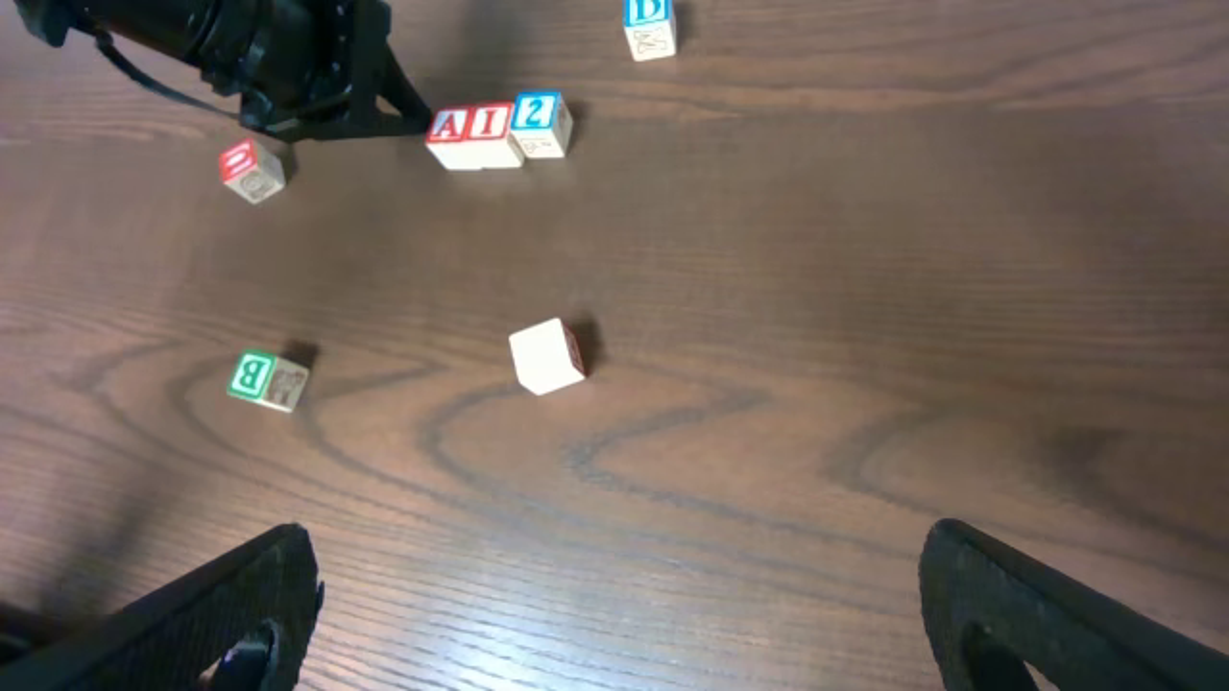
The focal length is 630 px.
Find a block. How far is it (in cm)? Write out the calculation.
Pixel: (544, 344)
Edge pixels: (535, 327), (556, 388)
Size in the image = √((556 − 535)² + (388 − 327)²) = 65 px
Actual size ≈ 3.7 cm
Depth = focal length × actual size ÷ size in the image = 630 × 3.7 ÷ 65 = 35.9 cm
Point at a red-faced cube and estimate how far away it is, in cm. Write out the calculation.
Pixel: (488, 135)
Edge pixels: (486, 103), (499, 167)
Size in the image = √((499 − 486)² + (167 − 103)²) = 65 px
Actual size ≈ 4.1 cm
Depth = focal length × actual size ÷ size in the image = 630 × 4.1 ÷ 65 = 39.7 cm
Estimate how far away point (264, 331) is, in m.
0.437
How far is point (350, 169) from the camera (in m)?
0.466
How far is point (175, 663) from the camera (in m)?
0.070
